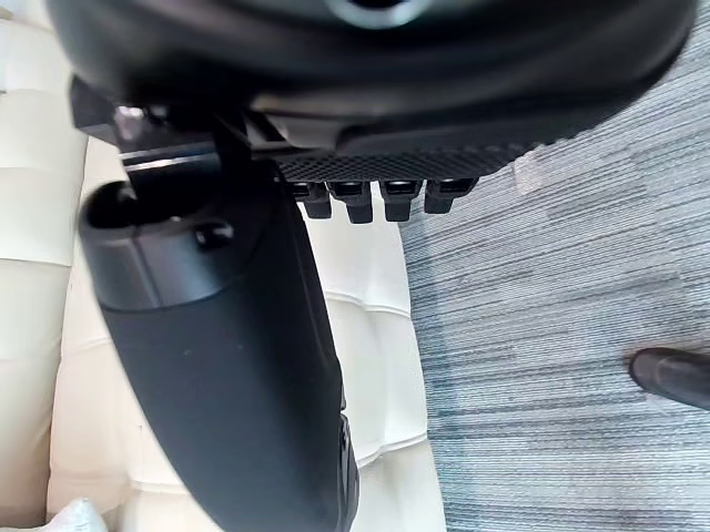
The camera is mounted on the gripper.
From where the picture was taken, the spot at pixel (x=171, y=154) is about 0.051 metres away.
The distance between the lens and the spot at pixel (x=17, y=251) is 0.552 metres.
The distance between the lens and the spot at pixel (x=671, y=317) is 0.476 metres.
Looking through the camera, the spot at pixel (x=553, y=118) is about 0.052 metres away.
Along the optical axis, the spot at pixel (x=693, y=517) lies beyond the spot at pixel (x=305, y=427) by 0.371 metres.
